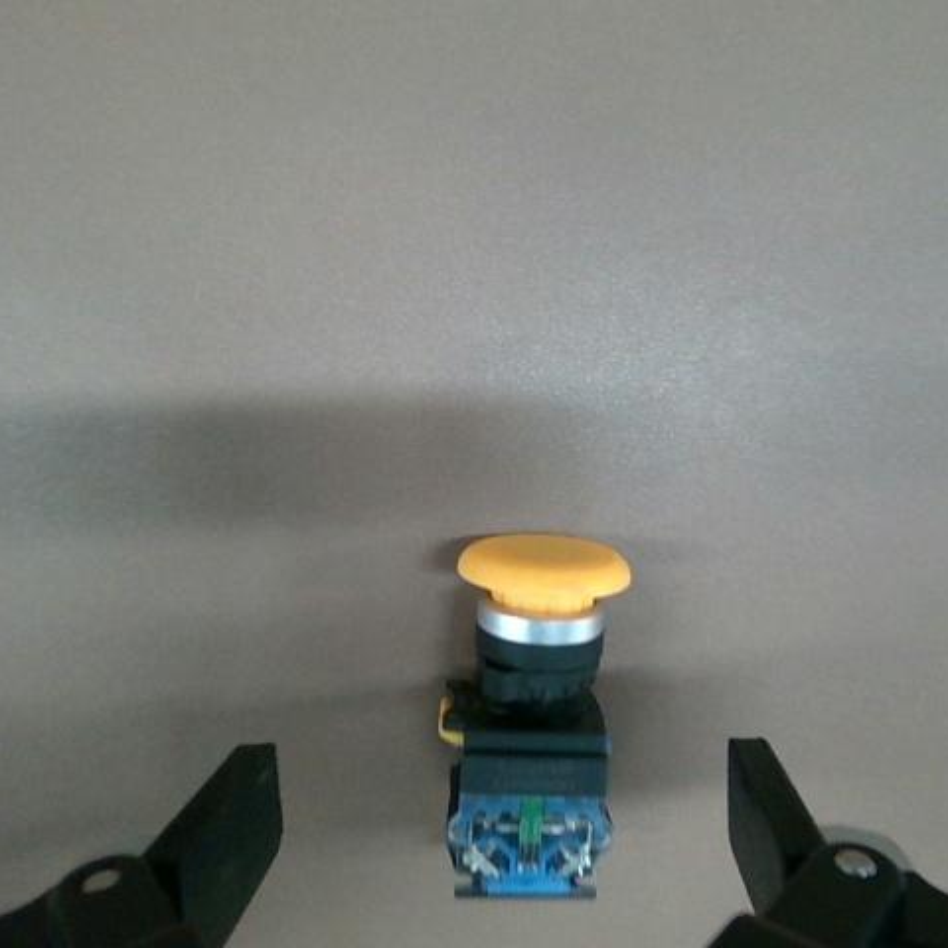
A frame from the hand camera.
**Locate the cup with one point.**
No cup in this image

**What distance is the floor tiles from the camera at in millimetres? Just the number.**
Can't see any floor tiles

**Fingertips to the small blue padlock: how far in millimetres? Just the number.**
No small blue padlock visible

